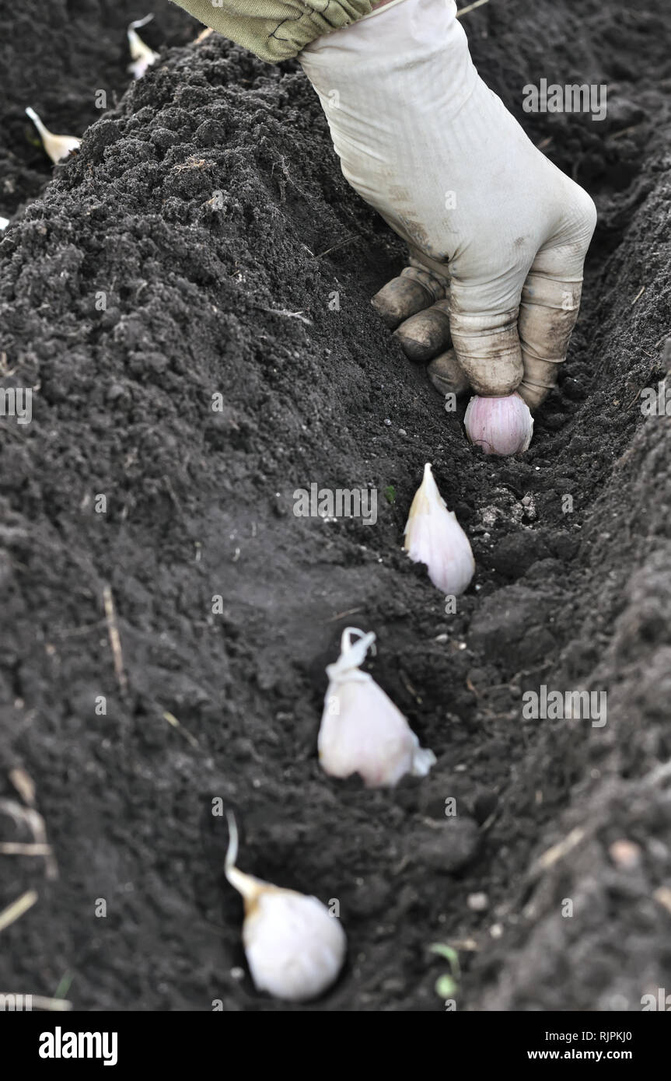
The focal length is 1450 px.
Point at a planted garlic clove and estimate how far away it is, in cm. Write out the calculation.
Position in the image: (286, 935)
Opposite edges: (228, 814), (321, 994)
Size in the image = √((321 − 228)² + (994 − 814)²) = 203 px
Real size ≈ 4.6 cm
Depth = focal length × real size ÷ size in the image = 1450 × 4.6 ÷ 203 = 32.9 cm
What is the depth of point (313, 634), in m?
0.387
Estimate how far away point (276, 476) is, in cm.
41.2
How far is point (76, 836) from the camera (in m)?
0.329
